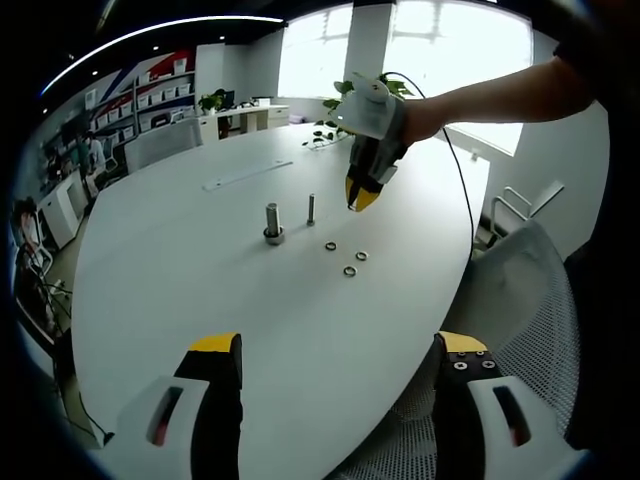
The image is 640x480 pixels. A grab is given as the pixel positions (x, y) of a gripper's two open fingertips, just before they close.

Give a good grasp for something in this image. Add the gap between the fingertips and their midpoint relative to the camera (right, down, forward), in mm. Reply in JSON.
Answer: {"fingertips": [[263, 223], [283, 222]], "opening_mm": 32, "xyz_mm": [-91, -35, 321]}

